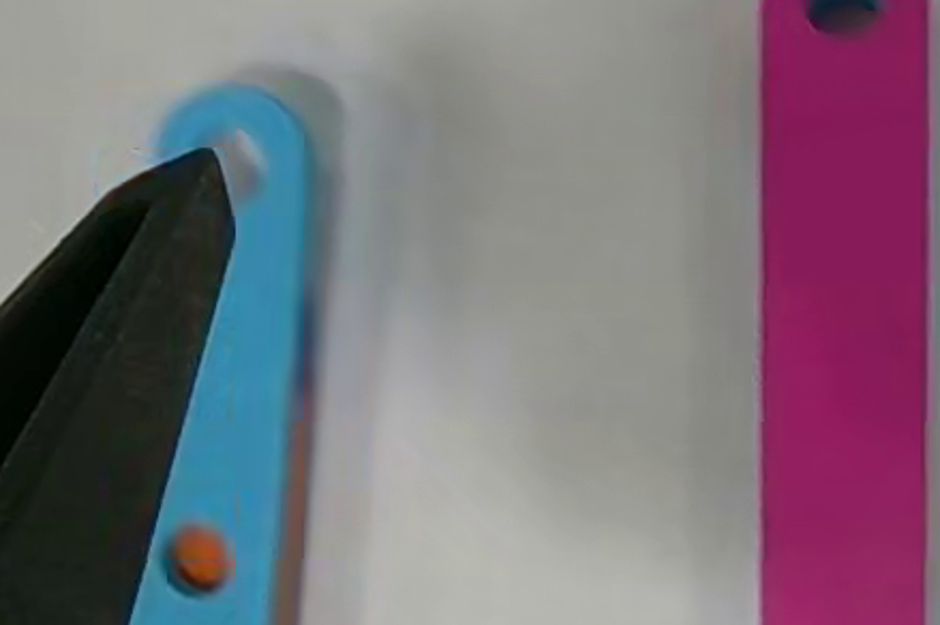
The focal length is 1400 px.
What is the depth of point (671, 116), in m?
0.18
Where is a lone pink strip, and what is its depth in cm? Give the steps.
Location: (844, 450)
Edges: (761, 454), (926, 454)
Span in the image = 926 - 761 = 165 px
Actual span ~ 1.9 cm
Distance = focal length * actual span / span in the image = 1400 * 1.9 / 165 = 16.1 cm
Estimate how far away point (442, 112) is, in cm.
18.1
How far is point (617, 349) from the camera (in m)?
0.18
